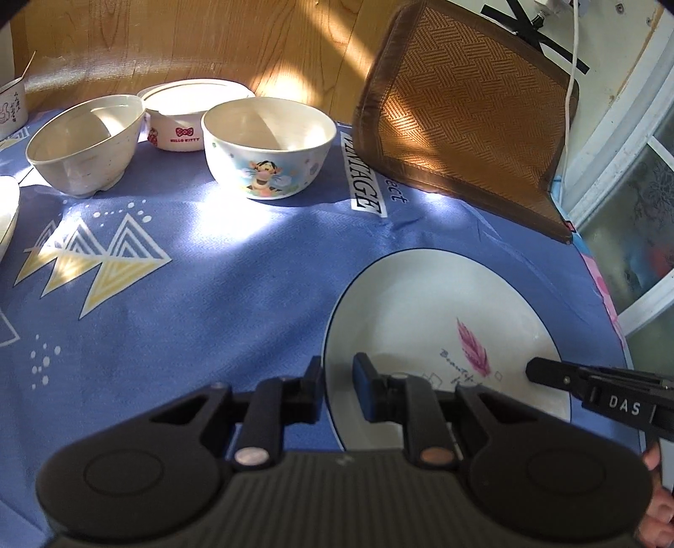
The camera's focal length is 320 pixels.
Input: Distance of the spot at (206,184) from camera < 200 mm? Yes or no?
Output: No.
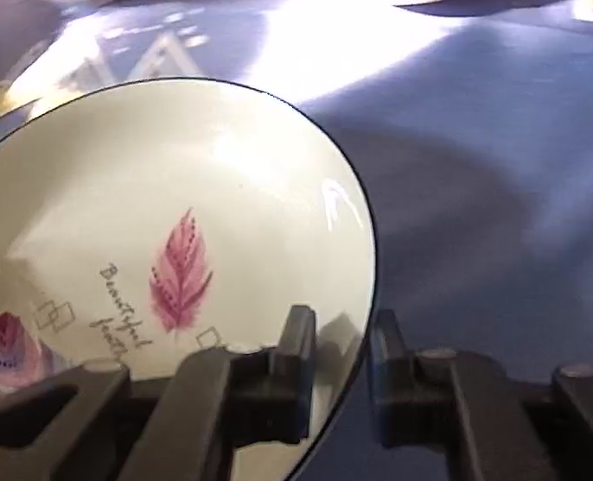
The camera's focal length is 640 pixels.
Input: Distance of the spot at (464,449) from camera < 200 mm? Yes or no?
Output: Yes.
